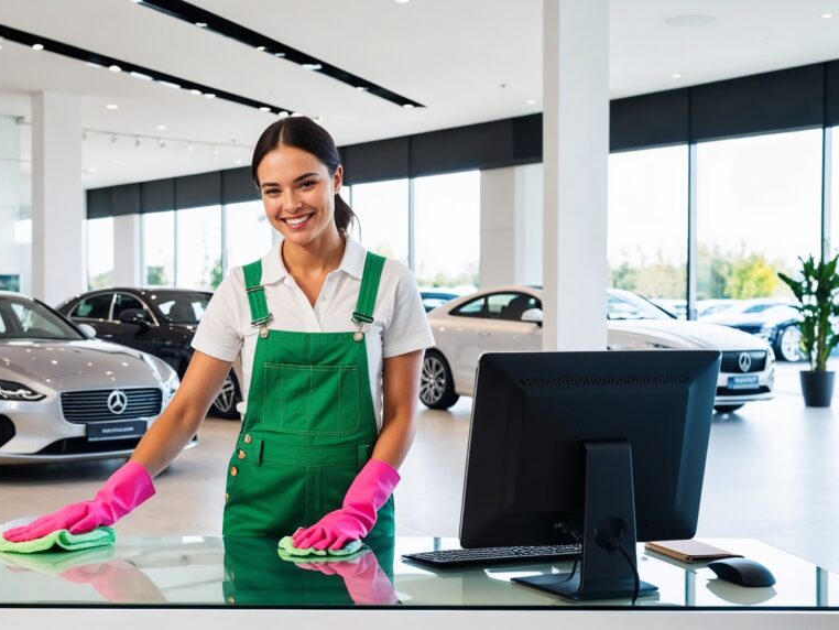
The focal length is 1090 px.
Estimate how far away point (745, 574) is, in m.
1.942
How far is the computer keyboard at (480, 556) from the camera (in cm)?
209.2
